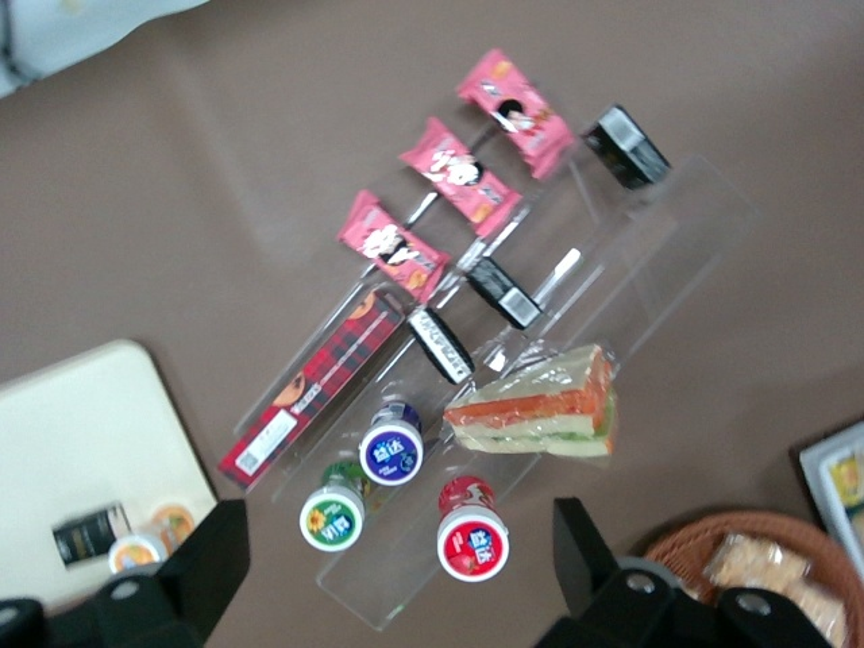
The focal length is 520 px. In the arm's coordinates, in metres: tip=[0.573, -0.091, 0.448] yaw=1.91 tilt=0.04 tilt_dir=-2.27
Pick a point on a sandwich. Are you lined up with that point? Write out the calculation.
Sandwich: at (539, 404)
Spot straight below the gripper: (435, 349)
Error right in the image ≈ 0.079 m
Error up in the image ≈ -0.031 m
Image right, in the arm's axes = (cos(yaw), sin(yaw)) = (cos(1.91), sin(1.91)) = (-0.333, 0.943)
Image up, in the arm's axes = (-sin(yaw), cos(yaw)) = (-0.943, -0.333)
Move = error right × image right + error up × image up = 0.079 × (-0.333, 0.943) + (-0.031) × (-0.943, -0.333) = (0.003, 0.085) m
New position = tip + move = (0.573, -0.091) + (0.003, 0.085) = (0.576, -0.006) m
Distance to move = √(0.003² + 0.085²) = 0.085 m
Lined up (within 0.02 m)? 0.085 ≥ 0.02, so no
